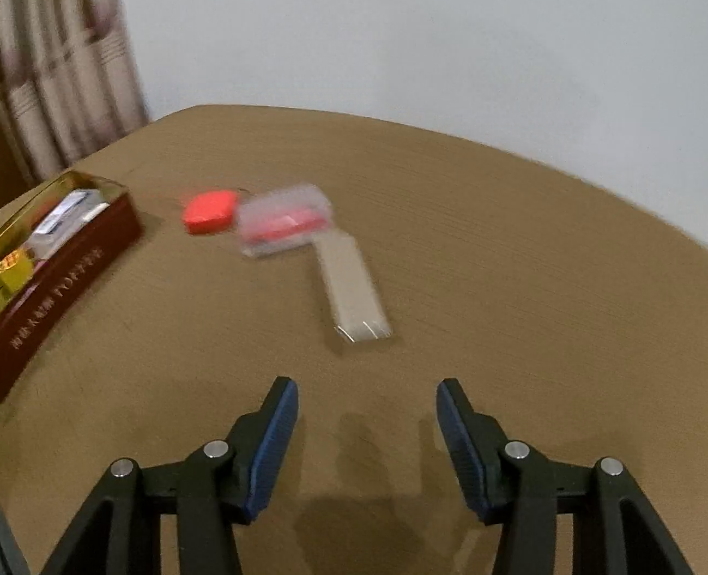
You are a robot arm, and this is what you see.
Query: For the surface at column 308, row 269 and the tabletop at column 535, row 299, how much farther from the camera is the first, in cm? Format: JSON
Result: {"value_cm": 3.1}
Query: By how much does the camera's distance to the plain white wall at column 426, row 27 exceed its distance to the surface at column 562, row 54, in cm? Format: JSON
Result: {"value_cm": 6.5}
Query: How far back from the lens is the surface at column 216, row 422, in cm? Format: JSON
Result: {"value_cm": 15.2}
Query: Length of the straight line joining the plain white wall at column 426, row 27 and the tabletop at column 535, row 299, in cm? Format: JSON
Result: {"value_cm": 34.6}
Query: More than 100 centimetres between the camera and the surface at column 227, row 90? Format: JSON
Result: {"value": false}
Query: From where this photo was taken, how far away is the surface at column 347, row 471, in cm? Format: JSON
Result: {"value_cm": 13.7}
